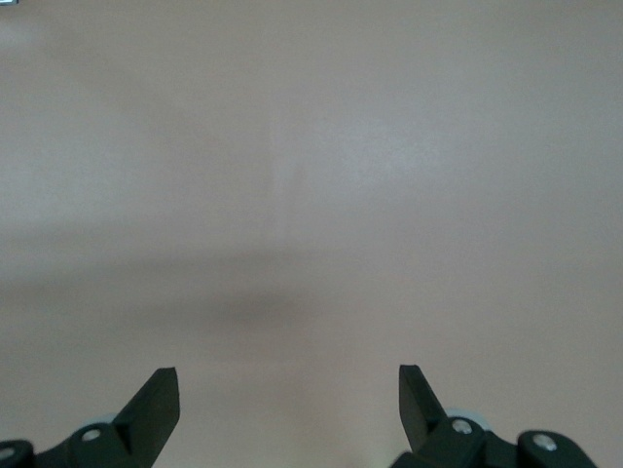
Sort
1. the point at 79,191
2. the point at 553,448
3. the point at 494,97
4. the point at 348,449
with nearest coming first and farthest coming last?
the point at 553,448, the point at 494,97, the point at 79,191, the point at 348,449

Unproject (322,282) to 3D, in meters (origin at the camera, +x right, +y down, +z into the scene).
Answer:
(0.015, 0.083, 0.669)

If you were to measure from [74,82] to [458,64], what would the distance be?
25.61 inches

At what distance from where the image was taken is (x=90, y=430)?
0.346 ft

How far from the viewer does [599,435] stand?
2.252ft

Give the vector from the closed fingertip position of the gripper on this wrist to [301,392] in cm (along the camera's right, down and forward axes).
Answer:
(-1.3, 23.0, 53.1)

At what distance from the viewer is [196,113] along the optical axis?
640 mm

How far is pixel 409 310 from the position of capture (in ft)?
2.197

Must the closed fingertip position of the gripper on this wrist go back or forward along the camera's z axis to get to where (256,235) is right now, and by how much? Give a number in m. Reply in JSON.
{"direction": "forward", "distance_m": 0.498}

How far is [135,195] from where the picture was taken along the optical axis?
0.660 metres

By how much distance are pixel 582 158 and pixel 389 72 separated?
0.355m

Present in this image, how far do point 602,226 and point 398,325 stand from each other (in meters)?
0.387

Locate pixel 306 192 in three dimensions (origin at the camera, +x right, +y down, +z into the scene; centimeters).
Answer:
(-1.3, -7.4, 65.0)

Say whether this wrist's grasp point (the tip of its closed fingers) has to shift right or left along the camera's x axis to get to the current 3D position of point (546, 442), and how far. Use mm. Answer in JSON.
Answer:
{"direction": "right", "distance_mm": 70}

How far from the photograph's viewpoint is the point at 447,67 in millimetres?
617

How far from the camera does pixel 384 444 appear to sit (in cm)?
70.2

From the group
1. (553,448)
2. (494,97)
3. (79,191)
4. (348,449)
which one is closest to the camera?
(553,448)

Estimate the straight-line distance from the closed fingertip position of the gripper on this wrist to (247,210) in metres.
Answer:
0.515

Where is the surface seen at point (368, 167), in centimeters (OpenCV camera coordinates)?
(9.3, -11.6, 64.2)

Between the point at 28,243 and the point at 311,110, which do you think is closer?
the point at 311,110

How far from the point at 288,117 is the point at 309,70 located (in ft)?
0.273

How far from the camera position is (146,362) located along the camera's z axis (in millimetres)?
696

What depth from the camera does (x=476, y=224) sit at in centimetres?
64.8

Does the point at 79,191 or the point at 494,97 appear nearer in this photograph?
the point at 494,97

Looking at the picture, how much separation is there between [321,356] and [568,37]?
0.677 m

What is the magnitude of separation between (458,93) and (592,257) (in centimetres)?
36.8
